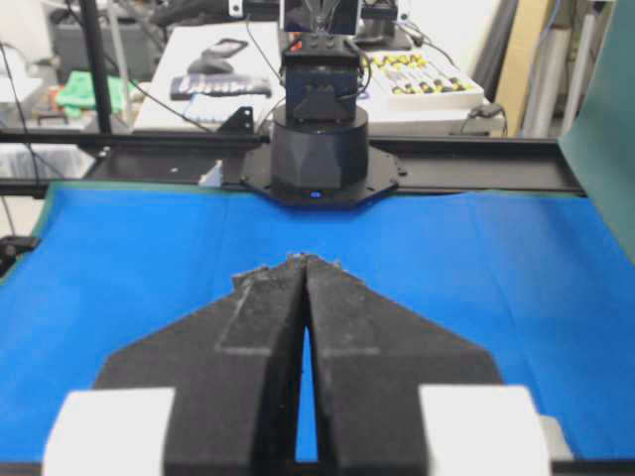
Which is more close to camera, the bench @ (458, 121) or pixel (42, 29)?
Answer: The bench @ (458, 121).
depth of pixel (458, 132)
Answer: 113.0cm.
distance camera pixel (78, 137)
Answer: 98.6cm.
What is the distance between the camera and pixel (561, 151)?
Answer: 93.3cm.
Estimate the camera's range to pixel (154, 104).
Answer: 119.5cm.
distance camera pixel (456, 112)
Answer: 114.6cm.
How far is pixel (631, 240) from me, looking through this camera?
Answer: 69.6cm.
